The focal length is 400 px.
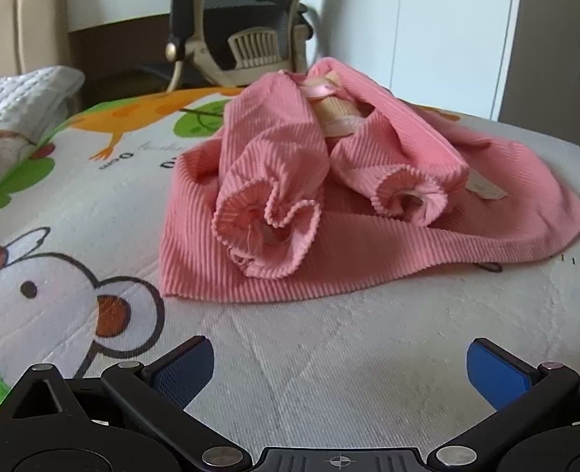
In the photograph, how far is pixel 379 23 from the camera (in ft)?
3.342

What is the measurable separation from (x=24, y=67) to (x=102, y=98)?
0.469m

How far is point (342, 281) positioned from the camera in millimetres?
238

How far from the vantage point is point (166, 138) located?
0.462 meters

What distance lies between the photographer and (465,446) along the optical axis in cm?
6.0

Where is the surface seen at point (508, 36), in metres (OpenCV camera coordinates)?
(0.429, -0.413, 0.653)

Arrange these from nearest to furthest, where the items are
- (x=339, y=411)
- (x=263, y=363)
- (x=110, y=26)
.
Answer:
1. (x=339, y=411)
2. (x=263, y=363)
3. (x=110, y=26)

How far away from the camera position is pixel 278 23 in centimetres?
116.5

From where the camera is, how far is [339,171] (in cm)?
29.5

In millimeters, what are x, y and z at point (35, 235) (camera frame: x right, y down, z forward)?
(-226, -2, 302)

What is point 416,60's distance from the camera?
3.047 ft

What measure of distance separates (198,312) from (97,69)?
164.6cm

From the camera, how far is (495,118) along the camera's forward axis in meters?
0.754

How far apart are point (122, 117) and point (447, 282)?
0.492 metres

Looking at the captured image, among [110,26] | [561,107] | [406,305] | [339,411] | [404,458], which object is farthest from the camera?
[110,26]

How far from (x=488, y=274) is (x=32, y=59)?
60.14 inches

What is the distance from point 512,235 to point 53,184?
46.4cm

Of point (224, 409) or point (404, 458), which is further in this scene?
point (224, 409)

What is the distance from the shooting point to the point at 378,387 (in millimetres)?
183

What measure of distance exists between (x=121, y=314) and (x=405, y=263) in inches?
6.97

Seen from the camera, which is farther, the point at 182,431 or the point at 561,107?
the point at 561,107

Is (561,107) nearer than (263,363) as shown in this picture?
No

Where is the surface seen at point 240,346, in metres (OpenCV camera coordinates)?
(-0.027, 0.058, 0.206)
